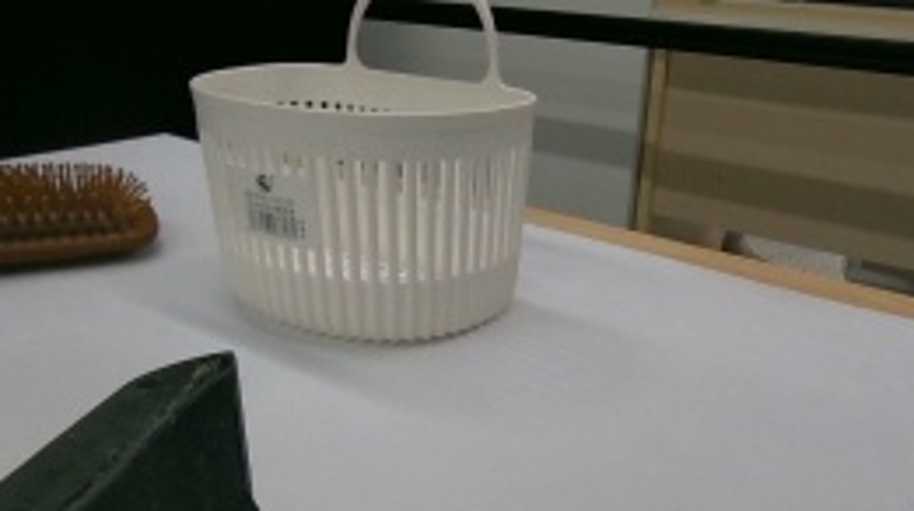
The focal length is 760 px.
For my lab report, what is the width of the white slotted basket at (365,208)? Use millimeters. 142 millimeters.
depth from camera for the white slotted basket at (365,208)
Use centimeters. 30.6 centimeters.
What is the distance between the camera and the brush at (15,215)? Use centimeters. 39.8 centimeters.
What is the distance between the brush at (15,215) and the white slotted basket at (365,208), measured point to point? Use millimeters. 224 millimeters.
